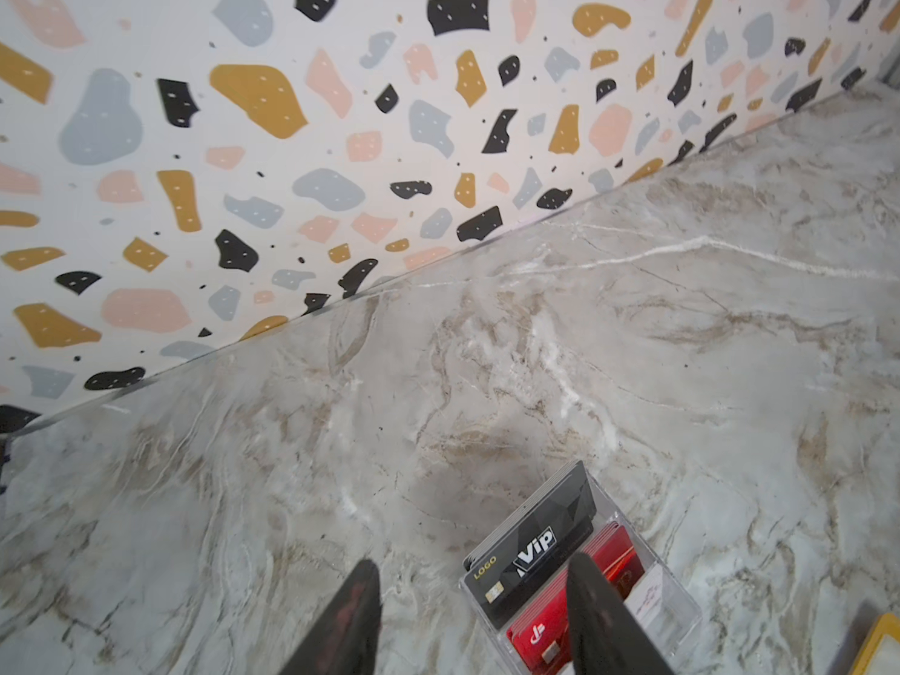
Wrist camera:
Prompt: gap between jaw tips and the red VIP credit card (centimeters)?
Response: 16.7 cm

